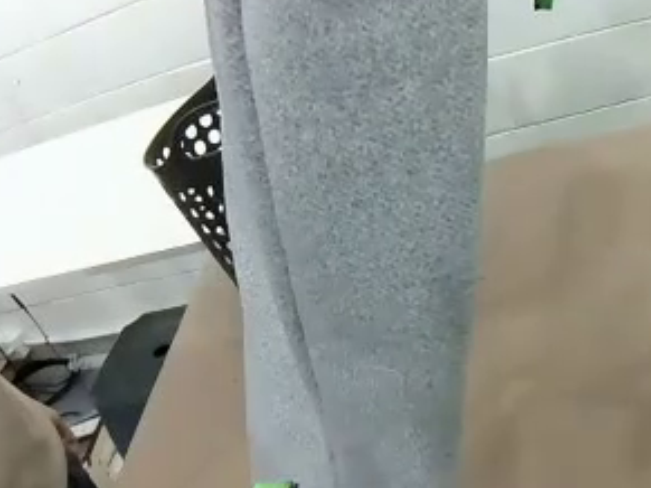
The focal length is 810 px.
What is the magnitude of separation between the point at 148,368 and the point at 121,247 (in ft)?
1.22

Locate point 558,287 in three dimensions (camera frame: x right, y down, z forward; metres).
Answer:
(0.201, 0.039, 0.682)

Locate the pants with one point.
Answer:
(359, 240)

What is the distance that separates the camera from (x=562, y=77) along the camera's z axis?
177.9 centimetres

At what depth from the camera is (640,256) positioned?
2.203 feet

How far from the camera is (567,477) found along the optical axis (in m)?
0.52

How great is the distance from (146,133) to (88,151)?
132mm

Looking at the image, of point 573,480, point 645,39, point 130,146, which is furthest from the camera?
point 645,39

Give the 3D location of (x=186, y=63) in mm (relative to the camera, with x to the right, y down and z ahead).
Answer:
(-342, -431, 1911)

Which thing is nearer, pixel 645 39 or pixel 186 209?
pixel 186 209

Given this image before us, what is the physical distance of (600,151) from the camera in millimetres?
832

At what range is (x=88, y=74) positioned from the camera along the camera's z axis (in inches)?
77.99

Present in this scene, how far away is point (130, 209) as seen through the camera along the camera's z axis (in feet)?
3.84

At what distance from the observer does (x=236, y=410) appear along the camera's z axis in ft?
2.31

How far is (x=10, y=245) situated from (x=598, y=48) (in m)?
1.30

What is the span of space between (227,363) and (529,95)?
1.28 metres

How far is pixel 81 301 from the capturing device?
8.002 feet

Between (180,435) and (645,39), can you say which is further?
(645,39)
